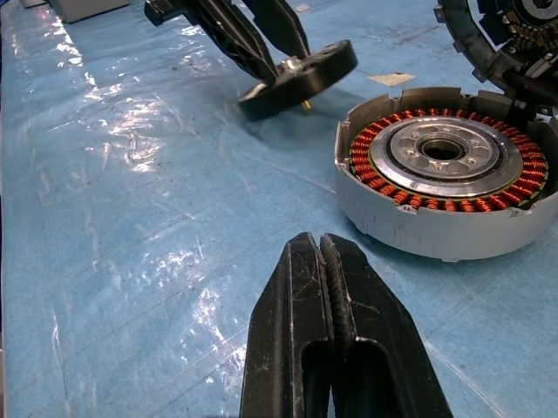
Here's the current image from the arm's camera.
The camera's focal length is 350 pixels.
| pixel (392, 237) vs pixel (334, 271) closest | pixel (334, 271) |
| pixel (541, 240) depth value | 14.1cm |
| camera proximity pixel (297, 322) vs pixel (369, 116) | pixel (297, 322) |
